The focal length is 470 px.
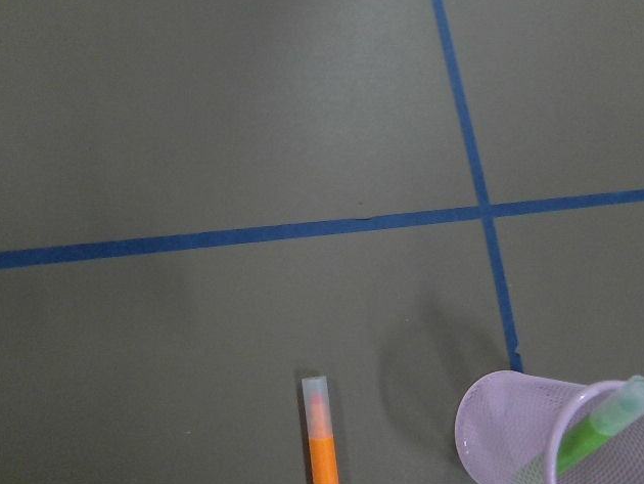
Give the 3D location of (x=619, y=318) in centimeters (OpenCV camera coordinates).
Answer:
(22.4, 5.8, 35.4)

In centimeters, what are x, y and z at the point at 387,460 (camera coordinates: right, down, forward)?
(4.2, 14.1, 30.5)

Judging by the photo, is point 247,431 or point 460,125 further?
point 460,125

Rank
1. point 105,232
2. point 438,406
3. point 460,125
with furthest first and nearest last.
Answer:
1. point 460,125
2. point 438,406
3. point 105,232

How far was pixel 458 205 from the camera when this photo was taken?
13.35 inches

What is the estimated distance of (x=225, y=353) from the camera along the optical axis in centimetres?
29.3

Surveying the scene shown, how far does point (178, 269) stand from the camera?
294mm

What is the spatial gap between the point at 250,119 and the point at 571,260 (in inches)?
10.02

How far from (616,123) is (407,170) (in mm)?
186

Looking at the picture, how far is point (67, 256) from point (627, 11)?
46.9cm

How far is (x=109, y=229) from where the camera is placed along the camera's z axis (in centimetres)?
28.8

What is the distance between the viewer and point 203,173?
0.305m

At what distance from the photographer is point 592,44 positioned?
38.3cm

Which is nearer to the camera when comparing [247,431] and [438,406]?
[247,431]

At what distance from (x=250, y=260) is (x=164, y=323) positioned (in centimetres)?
6.5

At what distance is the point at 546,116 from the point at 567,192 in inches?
2.42

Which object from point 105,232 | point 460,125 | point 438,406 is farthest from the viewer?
point 460,125

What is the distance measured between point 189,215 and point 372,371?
6.11 inches

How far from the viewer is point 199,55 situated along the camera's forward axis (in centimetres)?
31.5

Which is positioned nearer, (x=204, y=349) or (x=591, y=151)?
(x=204, y=349)

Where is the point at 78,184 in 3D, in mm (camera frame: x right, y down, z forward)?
(-148, -35, 288)

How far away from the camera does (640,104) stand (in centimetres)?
38.6

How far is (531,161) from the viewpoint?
1.170ft
